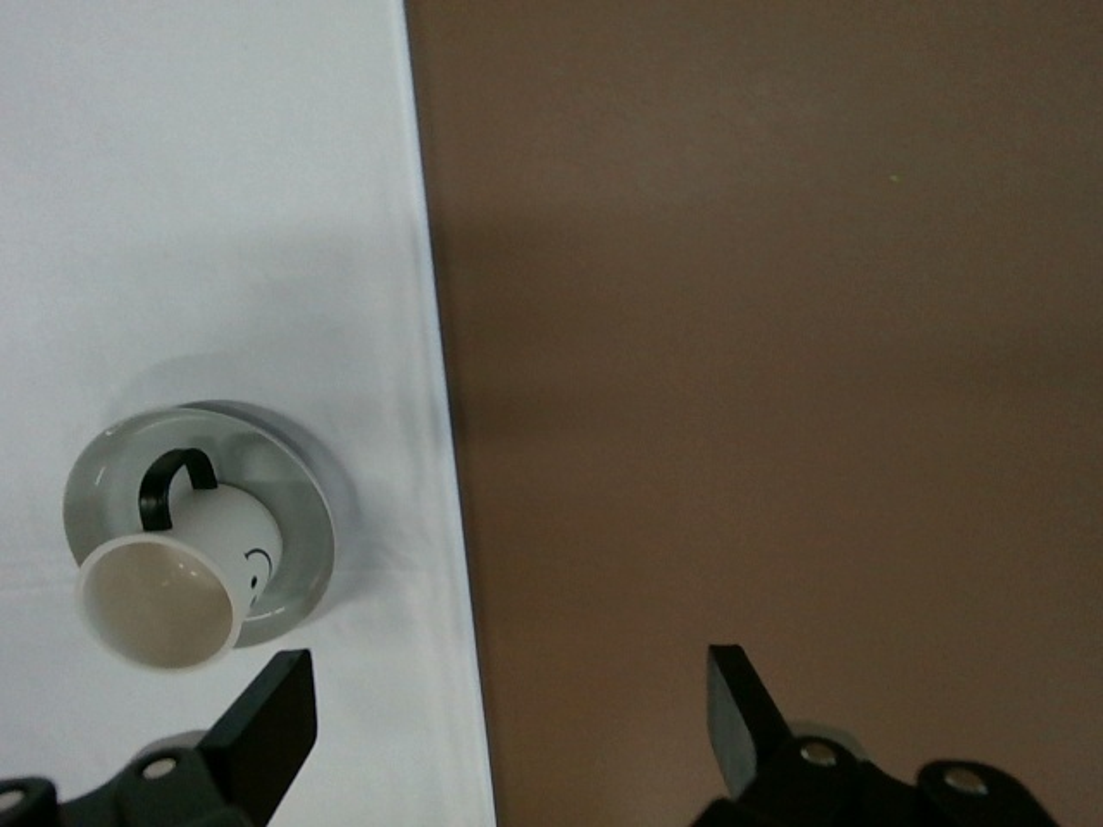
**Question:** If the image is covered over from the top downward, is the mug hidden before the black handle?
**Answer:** no

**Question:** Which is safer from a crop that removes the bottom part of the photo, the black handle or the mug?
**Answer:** the black handle

